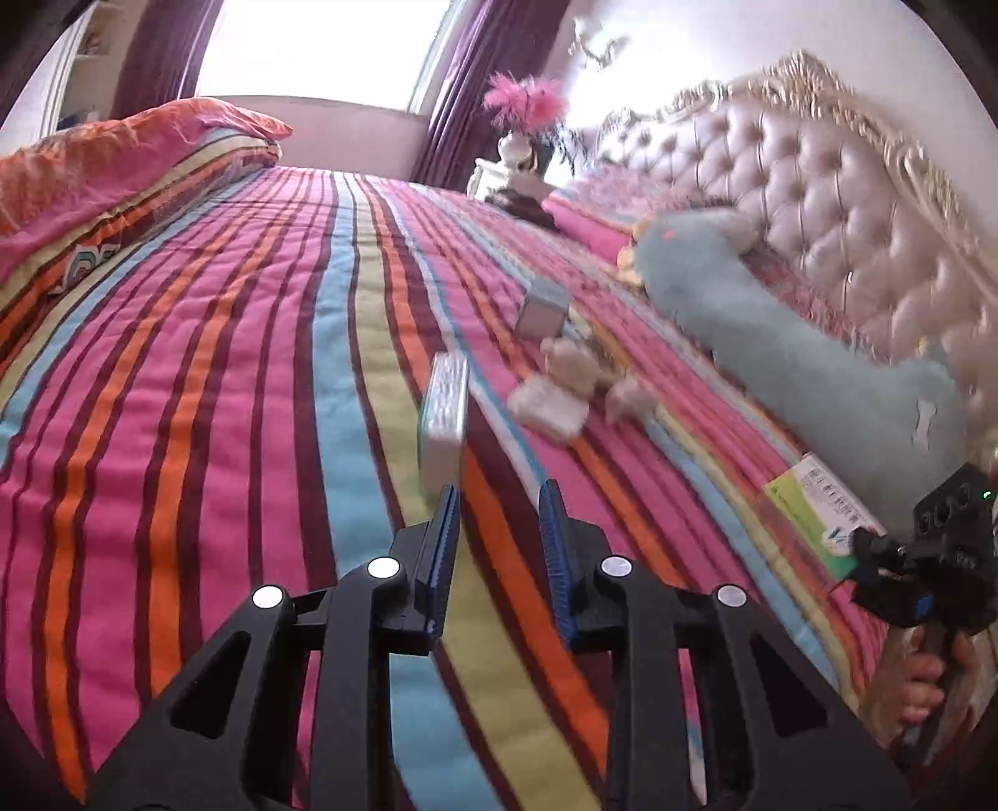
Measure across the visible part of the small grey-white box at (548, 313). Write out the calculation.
Actual size ≈ 4.8 cm
Edges: (523, 303), (566, 320)
Size in the image = √((566 - 523)² + (320 - 303)²) = 46 px
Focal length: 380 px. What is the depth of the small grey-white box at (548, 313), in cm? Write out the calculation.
Depth = focal length × actual size / size in the image = 380 × 4.8 / 46 = 39.7 cm
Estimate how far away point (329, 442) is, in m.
0.205
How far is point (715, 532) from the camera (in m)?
0.248
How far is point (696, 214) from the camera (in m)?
0.796
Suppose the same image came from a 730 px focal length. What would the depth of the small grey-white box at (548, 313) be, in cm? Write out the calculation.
Depth = focal length × actual size / size in the image = 730 × 4.8 / 46 = 76.2 cm
